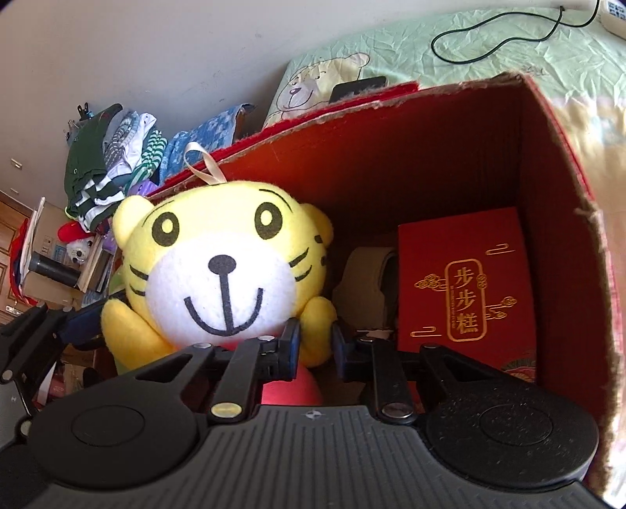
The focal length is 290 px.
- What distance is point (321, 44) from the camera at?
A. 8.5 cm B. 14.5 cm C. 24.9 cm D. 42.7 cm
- D. 42.7 cm
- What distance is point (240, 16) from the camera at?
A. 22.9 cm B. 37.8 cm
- B. 37.8 cm
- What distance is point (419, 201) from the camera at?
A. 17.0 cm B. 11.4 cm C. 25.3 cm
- A. 17.0 cm
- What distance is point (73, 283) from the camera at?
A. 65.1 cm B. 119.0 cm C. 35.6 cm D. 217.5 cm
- A. 65.1 cm
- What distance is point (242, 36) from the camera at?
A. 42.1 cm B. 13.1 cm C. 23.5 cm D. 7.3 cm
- A. 42.1 cm
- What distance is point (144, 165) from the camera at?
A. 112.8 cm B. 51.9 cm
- B. 51.9 cm
